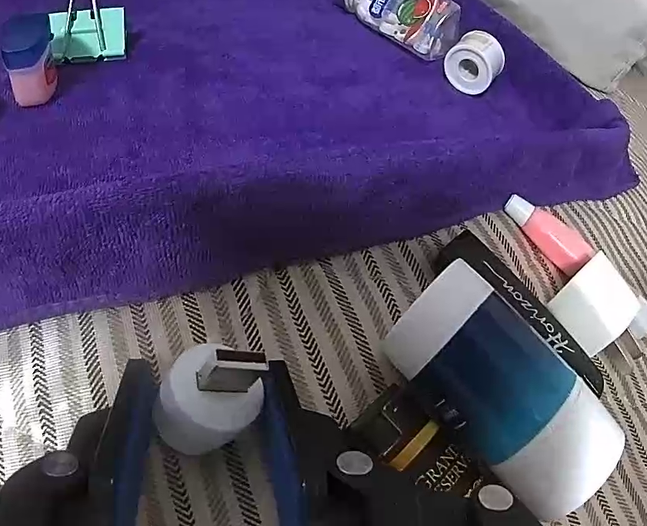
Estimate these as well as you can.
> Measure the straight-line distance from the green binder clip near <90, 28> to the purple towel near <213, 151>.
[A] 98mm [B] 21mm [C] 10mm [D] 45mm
[A]
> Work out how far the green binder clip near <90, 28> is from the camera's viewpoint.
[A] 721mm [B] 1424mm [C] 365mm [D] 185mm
[D]
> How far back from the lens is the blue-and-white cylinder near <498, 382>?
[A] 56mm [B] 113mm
[B]
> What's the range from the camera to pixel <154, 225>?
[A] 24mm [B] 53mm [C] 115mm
[C]
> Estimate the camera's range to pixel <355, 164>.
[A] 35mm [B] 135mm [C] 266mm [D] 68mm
[B]
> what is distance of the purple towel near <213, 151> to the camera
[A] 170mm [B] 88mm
[A]
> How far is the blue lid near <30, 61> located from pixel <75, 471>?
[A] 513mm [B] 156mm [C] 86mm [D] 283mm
[B]
